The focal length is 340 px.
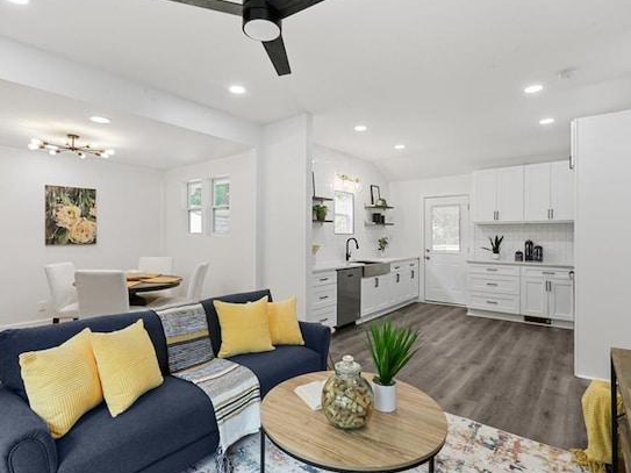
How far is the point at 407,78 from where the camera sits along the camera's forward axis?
3.14 metres

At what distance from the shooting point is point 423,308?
20.7 feet

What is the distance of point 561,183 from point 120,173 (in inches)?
271

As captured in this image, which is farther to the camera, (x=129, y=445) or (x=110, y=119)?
(x=110, y=119)

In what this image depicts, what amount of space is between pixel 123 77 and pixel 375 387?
3317 millimetres

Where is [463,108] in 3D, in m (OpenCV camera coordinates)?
(1.67, -1.45, 3.91)

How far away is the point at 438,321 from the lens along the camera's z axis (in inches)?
212

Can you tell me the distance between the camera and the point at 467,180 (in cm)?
649

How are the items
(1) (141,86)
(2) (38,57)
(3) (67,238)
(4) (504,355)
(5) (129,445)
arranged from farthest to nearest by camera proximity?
(3) (67,238), (4) (504,355), (1) (141,86), (2) (38,57), (5) (129,445)

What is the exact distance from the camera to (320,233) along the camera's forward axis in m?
5.36

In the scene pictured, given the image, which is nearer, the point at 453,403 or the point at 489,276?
the point at 453,403

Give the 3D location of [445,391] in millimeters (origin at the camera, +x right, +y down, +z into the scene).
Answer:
(1110, 1320, 2958)

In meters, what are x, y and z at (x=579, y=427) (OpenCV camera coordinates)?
(1.82, 1.31, 2.41)

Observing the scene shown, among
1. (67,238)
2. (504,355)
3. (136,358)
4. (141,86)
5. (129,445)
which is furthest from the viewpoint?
(67,238)

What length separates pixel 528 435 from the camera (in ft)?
7.57

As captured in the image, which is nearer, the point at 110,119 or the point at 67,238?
the point at 110,119

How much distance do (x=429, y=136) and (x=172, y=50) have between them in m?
3.67

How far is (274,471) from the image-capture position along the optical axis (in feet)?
6.25

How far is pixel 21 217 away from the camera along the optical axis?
14.7ft

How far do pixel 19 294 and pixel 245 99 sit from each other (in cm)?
399

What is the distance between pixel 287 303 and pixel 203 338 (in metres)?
0.73

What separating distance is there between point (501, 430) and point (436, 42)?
2.78 m

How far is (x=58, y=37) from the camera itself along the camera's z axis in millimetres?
2441
